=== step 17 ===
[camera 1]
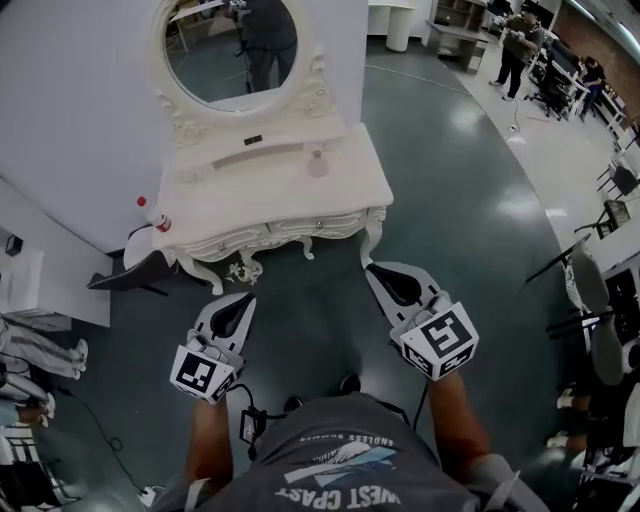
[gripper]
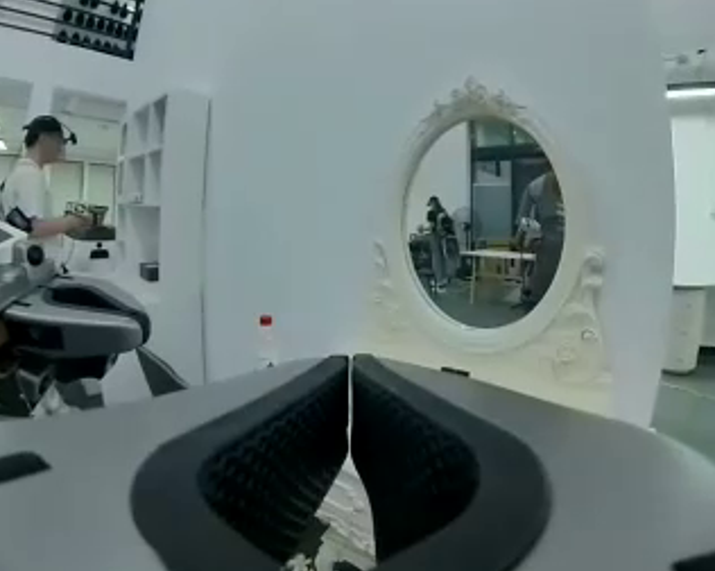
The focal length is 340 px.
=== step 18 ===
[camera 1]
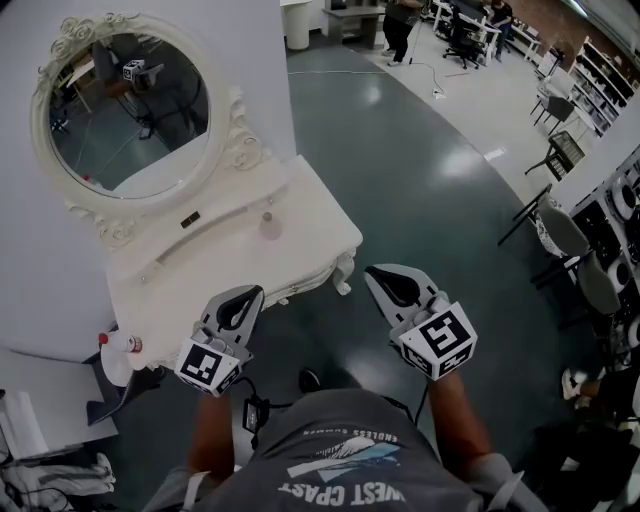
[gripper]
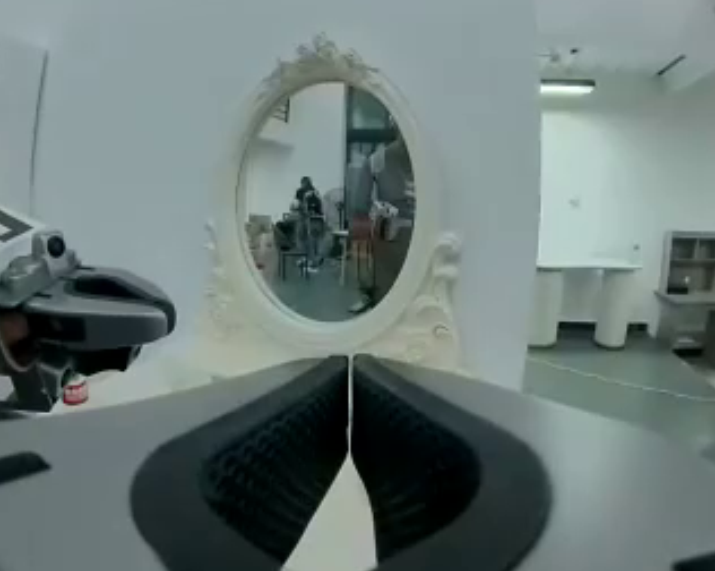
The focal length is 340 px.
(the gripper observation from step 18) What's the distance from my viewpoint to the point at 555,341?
Looks like 2959 mm.
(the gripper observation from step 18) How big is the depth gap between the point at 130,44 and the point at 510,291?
I'd say 168 mm.
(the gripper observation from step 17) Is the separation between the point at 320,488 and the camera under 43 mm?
Nope.
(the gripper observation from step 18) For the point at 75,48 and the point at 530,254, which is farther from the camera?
The point at 75,48 lies farther out.
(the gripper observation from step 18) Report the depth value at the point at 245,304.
837 mm, roughly.
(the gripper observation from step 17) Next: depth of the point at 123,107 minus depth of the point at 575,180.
by 2247 mm
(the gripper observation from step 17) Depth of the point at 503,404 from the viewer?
I'd say 86 mm.
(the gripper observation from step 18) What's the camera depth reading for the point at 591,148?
Maybe 2655 mm.
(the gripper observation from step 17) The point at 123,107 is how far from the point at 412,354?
It's about 3870 mm.
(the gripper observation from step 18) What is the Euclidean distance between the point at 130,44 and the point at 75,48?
I'd say 447 mm.
